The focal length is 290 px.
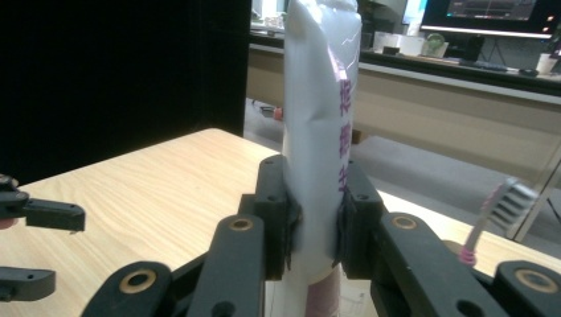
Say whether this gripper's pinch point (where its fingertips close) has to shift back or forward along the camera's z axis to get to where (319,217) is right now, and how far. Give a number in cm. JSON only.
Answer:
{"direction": "back", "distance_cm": 3.2}

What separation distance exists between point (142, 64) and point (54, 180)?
36.81 inches

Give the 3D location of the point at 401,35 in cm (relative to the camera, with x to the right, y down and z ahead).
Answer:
(68.3, -69.7, 160.9)

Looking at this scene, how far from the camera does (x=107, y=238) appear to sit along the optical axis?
1.133 ft

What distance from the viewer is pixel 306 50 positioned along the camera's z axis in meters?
0.069

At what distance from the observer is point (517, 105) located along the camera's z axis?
3.942 feet

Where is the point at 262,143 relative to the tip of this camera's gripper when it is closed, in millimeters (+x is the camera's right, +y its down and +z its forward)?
(-138, -121, 2021)

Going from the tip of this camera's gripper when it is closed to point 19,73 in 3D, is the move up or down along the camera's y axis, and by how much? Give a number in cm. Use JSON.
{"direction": "up", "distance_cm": 27.4}

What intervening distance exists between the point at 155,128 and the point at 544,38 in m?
1.910

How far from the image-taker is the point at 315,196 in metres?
0.078

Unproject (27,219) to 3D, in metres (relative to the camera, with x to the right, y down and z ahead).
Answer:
(-0.195, 0.047, 0.221)

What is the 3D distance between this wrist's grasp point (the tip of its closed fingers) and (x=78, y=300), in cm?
28.6

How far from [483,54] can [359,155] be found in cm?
96.1

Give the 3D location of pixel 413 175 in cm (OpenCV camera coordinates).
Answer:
(88.4, 10.8, 190.3)

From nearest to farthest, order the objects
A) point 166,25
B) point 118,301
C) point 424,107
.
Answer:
point 118,301 < point 166,25 < point 424,107

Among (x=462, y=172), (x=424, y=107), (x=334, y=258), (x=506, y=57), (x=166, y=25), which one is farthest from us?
(x=462, y=172)

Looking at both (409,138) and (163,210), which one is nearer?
(163,210)

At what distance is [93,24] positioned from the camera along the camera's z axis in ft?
3.400

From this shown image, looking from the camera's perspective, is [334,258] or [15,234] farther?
[15,234]

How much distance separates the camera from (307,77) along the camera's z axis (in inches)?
2.78

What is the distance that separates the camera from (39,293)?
0.182 meters

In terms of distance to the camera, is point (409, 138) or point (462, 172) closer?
point (409, 138)

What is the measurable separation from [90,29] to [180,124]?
0.561 meters

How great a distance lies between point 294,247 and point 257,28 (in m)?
2.030

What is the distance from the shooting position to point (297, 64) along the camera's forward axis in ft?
0.237

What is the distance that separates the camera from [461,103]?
1.314 metres

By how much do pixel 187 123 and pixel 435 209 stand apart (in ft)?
4.655
